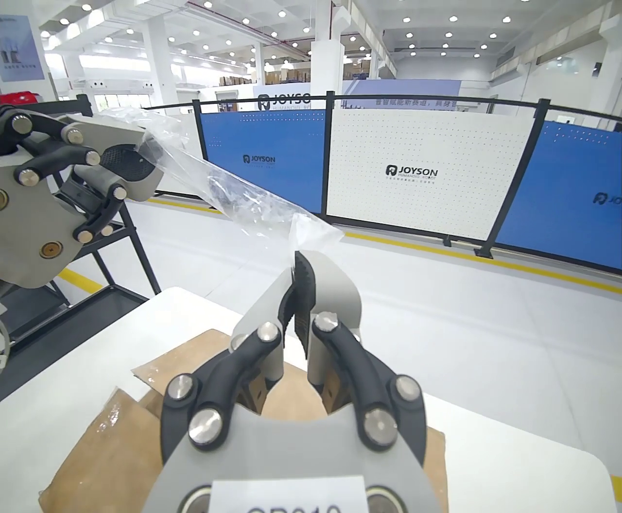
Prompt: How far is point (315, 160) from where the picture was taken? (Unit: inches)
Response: 87.7in

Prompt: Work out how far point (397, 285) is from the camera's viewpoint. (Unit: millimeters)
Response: 1561mm

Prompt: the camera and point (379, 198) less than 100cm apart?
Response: Nope

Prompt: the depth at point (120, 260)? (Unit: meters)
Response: 1.707m

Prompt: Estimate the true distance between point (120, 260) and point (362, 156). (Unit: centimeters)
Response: 212.8cm

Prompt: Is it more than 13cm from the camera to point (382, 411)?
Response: Nope

